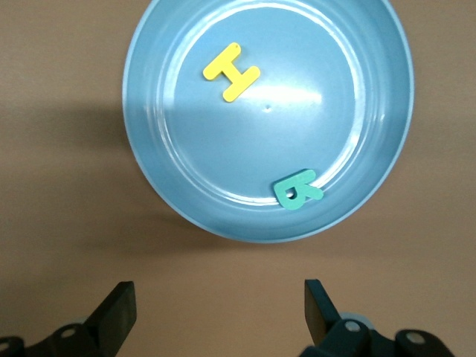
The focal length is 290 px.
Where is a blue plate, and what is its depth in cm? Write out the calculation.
Location: (324, 114)
Opposite edges: (125, 121), (410, 121)
Apparent size = 410 - 125 = 285 px
Real size ~ 19.4 cm
Depth = focal length * real size / apparent size = 290 * 19.4 / 285 = 19.7 cm
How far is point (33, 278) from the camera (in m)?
0.235
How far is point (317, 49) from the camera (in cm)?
20.5
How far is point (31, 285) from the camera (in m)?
0.237
